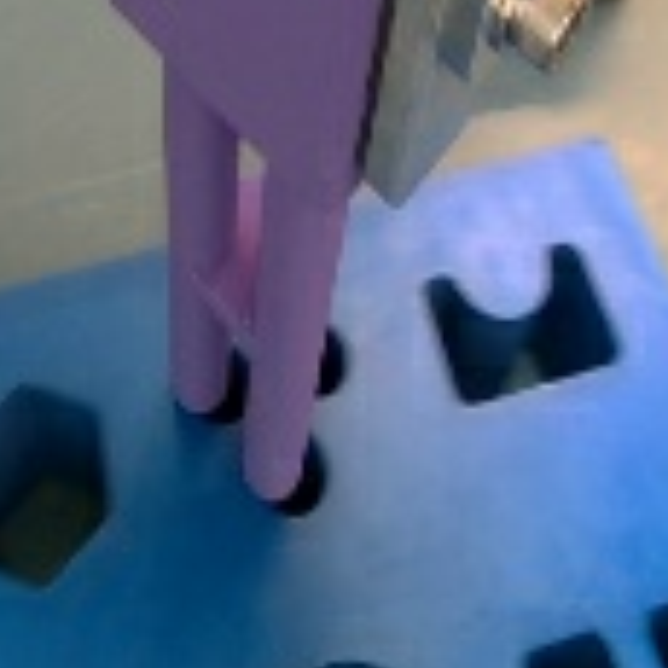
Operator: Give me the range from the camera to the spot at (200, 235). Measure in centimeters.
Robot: 19 cm.
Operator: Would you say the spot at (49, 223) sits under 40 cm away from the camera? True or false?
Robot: True.
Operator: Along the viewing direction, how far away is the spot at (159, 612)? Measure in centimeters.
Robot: 23 cm.
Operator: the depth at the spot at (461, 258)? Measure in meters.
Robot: 0.28 m.
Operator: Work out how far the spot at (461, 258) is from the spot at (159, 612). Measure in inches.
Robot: 5 in.
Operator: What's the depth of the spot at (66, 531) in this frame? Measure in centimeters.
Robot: 28 cm.
